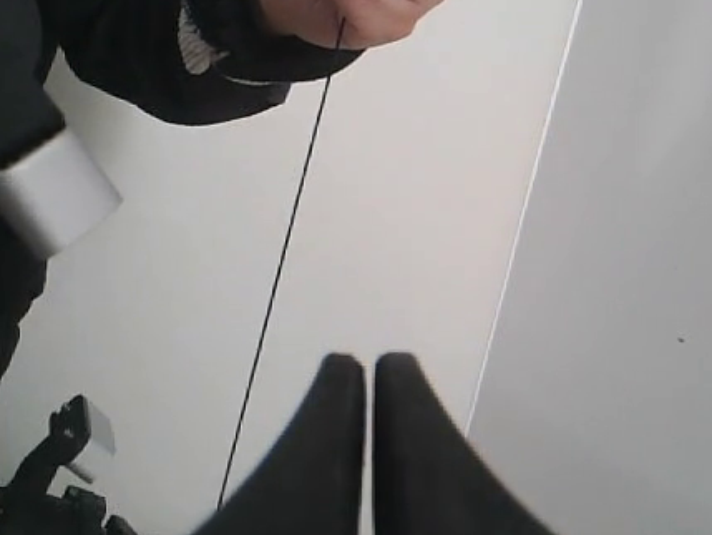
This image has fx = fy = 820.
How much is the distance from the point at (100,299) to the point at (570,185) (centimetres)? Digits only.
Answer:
61.9
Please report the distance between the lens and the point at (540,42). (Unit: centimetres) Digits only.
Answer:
108.7
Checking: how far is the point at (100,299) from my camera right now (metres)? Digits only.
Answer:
0.918
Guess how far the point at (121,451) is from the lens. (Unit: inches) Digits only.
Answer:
38.8
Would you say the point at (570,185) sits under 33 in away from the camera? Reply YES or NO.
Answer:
NO
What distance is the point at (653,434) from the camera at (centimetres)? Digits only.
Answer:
92.8
